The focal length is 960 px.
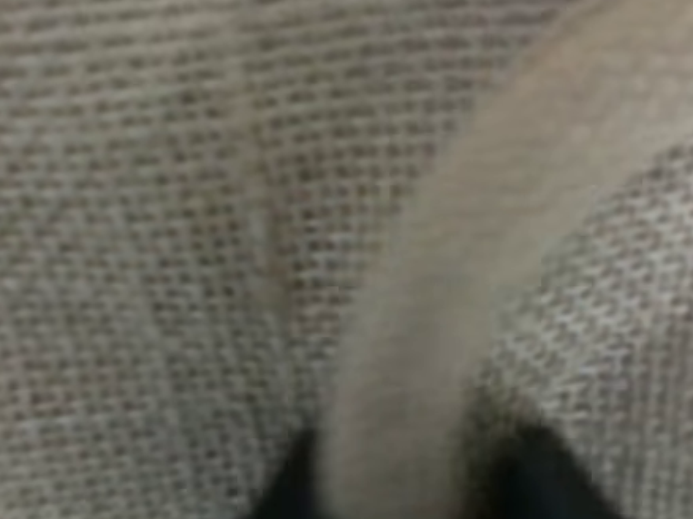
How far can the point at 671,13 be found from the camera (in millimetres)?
96

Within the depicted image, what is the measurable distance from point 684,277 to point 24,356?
7.8cm

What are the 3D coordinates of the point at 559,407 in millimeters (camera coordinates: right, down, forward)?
(24, 17, 107)

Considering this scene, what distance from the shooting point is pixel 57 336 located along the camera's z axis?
0.119 metres

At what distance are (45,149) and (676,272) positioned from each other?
71 millimetres

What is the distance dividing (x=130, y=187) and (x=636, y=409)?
0.207 ft

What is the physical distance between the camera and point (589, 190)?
10.0cm

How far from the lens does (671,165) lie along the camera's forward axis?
10.0cm

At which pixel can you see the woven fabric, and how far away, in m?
(89, 198), 0.113 m

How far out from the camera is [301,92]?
100mm

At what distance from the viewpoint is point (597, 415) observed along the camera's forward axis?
108mm

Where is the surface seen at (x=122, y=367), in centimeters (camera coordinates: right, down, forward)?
(-2.7, 1.3, 12.0)

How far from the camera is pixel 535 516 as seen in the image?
10.5 cm

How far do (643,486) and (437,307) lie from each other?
3.5 centimetres

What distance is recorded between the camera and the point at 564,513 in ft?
0.333
